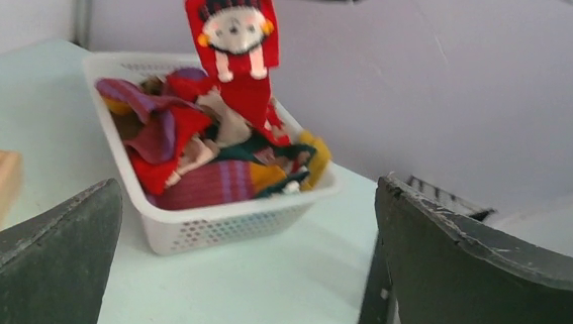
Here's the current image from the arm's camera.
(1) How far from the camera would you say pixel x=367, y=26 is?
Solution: About 709 millimetres
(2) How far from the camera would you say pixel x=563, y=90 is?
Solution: About 673 millimetres
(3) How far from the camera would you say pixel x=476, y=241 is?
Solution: About 93 millimetres
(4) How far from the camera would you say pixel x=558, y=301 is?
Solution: About 65 millimetres
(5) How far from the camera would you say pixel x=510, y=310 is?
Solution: About 77 millimetres
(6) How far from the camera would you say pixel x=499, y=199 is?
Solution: About 788 millimetres
